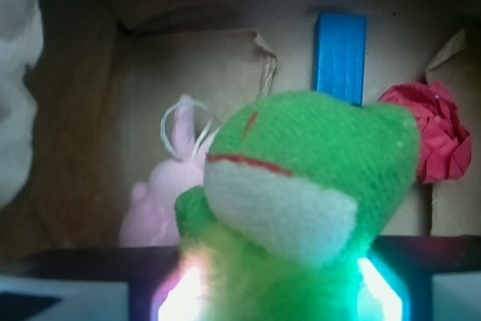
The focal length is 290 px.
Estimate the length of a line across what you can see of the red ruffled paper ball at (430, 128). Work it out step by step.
Real size ~ 5.9 cm
Opposite edges: (408, 83), (456, 179)
Apparent size = sqrt((456 - 408)**2 + (179 - 83)**2) = 107 px
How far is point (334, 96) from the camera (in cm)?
17.9
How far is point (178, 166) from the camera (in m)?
0.156
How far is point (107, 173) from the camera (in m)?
0.189
